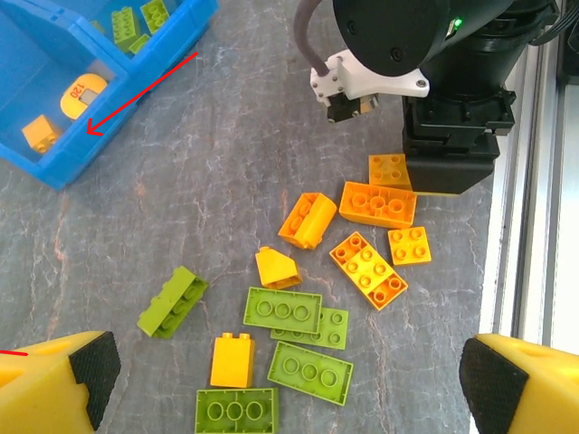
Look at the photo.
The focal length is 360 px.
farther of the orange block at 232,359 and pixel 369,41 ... the orange block at 232,359
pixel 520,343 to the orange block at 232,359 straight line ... 0.252 m
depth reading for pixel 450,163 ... 0.247 m
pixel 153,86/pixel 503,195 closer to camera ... pixel 503,195
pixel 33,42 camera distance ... 0.500 m
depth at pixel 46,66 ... 0.522 m
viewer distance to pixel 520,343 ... 0.082 m
